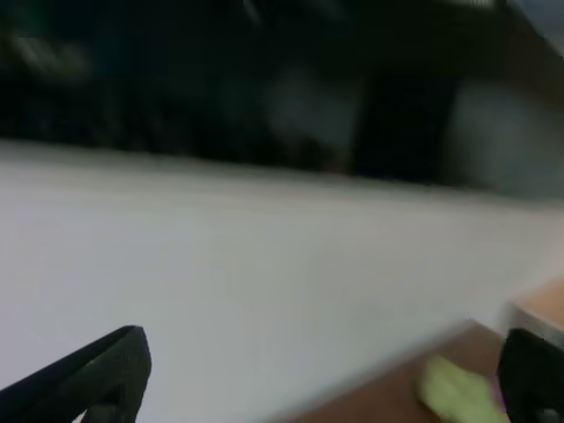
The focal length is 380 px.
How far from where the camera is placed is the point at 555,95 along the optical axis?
1.05m

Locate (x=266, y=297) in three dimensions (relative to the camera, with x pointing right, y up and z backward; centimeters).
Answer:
(-2.1, -12.4, -55.4)

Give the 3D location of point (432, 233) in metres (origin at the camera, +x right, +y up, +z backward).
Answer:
(0.328, -0.047, -0.798)

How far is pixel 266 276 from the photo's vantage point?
54.3 centimetres

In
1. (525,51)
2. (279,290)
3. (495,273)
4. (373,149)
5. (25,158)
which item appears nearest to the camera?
(25,158)

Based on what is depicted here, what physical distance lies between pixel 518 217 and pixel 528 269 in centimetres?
32.0

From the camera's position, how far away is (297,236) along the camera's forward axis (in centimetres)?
55.7

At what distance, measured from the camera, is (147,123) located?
420 millimetres

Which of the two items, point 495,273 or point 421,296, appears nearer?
point 421,296

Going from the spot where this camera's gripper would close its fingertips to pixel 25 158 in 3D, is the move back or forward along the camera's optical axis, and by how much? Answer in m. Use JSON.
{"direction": "forward", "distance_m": 0.255}

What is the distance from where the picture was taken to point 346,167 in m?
0.62

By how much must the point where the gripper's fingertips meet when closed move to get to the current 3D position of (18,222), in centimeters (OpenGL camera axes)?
(-23.4, 2.4, -25.6)

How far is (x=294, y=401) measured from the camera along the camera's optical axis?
65.3cm

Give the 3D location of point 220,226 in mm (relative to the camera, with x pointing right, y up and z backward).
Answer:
(-73, -18, -472)

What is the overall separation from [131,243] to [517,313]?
1.35 m

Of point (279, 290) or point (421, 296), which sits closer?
point (279, 290)

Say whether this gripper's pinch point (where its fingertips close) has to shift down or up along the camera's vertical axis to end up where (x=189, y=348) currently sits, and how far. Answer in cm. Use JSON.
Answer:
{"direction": "down", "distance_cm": 14.0}

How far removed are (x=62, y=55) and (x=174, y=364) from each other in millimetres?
362

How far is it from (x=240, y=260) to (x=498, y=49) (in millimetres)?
743

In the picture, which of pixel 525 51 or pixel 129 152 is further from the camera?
pixel 525 51

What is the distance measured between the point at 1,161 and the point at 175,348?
0.906 ft

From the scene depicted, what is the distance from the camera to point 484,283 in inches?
42.15

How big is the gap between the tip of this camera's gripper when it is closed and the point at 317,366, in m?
0.63

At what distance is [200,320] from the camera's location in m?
0.49

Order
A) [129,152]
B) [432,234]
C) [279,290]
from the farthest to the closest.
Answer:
1. [432,234]
2. [279,290]
3. [129,152]

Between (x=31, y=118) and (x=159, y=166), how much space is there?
0.381 ft

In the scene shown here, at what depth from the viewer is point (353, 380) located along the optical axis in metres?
0.73
